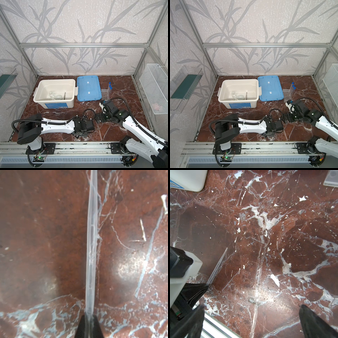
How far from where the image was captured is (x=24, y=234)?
87 mm

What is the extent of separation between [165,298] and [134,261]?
0.139ft

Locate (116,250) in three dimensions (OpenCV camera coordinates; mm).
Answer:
(25, -2, 88)

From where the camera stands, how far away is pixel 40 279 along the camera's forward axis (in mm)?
95

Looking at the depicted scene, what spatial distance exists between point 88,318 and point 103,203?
0.088m

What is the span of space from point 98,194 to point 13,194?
57 millimetres

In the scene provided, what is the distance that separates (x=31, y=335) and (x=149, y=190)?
0.474 ft

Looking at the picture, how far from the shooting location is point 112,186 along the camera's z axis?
0.255 feet

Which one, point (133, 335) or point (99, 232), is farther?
point (133, 335)

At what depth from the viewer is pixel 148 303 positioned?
3.83 inches

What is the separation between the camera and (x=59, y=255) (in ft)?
0.295

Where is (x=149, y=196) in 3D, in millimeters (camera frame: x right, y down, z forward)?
(45, -36, 79)

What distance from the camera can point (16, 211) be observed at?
0.274 feet

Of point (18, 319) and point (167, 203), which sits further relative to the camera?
point (18, 319)

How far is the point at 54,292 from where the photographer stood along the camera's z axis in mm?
97

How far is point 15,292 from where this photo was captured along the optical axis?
3.86 inches

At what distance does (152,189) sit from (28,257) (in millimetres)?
99

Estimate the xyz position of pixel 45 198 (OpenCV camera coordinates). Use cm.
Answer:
(-2.6, -3.5, 8.1)

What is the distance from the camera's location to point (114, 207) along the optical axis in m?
0.081

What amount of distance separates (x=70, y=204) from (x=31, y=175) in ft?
0.097

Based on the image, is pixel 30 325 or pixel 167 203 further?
pixel 30 325
